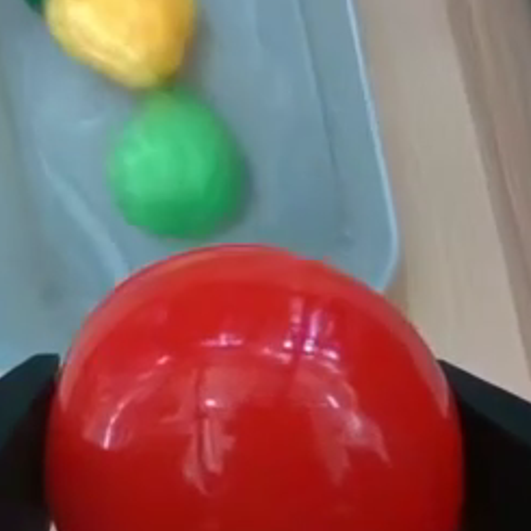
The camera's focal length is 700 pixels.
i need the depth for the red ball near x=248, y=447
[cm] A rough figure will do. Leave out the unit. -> 7
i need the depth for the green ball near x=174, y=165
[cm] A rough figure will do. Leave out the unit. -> 24
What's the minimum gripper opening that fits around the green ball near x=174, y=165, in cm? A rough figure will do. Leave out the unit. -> 5
